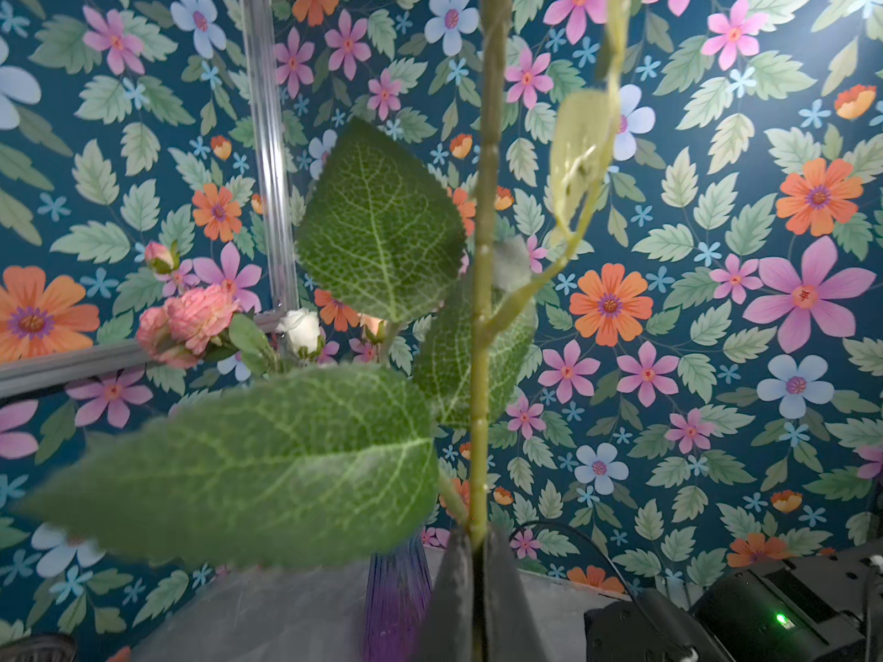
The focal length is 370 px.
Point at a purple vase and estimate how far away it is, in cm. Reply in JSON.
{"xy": [400, 624], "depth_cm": 47.5}
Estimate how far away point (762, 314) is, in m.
0.516
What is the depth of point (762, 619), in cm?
26.2
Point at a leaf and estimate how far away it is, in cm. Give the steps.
Position in the image: (794, 150)
Opposite edges: (775, 128), (805, 162)
Size in pixels = √((805 − 775)² + (162 − 128)²) = 45 px
Physical size ≈ 5.4 cm
Distance = focal length × physical size ÷ size in pixels = 370 × 5.4 ÷ 45 = 44.4 cm
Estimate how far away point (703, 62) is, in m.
0.478
